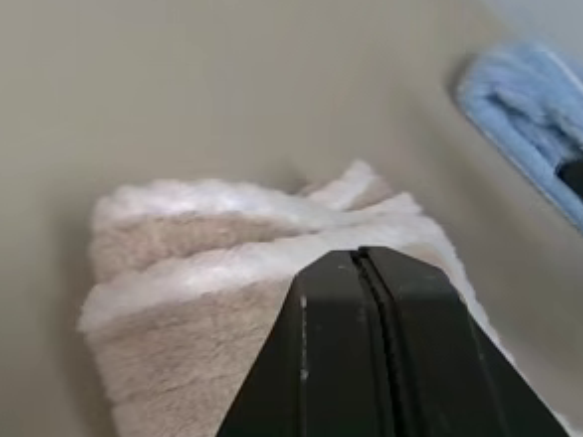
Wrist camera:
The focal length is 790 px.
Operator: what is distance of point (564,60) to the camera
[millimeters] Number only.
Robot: 523
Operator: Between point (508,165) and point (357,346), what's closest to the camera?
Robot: point (357,346)
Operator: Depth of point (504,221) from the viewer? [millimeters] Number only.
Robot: 381
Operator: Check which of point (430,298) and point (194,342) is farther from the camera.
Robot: point (194,342)
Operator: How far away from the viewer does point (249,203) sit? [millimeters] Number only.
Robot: 203
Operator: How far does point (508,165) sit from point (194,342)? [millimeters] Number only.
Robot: 305
